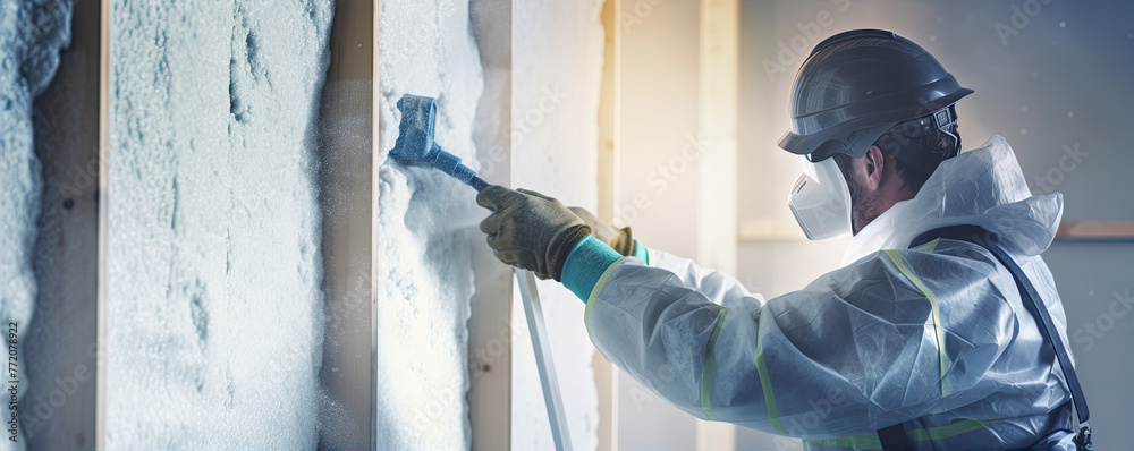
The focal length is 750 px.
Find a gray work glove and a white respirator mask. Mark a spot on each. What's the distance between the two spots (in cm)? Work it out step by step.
Gray work glove: at (530, 230), depth ≈ 110.3 cm
White respirator mask: at (821, 201), depth ≈ 128.6 cm
Gap in the image plane ≈ 49.2 cm
Depth gap = 128.6 - 110.3 = 18.3 cm
Total distance = sqrt(gap in the image plane^2 + depth gap^2) = sqrt(49.2^2 + 18.3^2) = 52.5 cm
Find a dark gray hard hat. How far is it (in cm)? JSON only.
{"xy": [862, 93], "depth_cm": 109.5}
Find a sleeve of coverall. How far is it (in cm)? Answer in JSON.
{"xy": [806, 343], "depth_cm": 93.0}
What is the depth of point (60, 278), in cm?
65.7
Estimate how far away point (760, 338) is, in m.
0.938
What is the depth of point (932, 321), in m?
0.911
